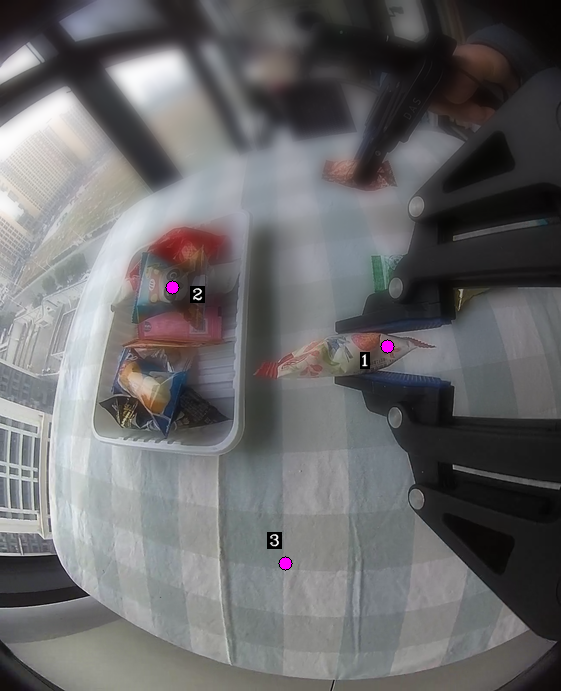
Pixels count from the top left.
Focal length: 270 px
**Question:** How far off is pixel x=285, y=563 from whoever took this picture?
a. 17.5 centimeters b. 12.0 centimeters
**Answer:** a.

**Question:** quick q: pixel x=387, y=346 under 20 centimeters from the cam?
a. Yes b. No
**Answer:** a.

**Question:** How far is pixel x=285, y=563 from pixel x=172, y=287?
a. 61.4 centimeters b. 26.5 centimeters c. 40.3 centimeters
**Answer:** b.

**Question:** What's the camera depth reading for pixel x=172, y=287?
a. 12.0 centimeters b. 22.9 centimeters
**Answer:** b.

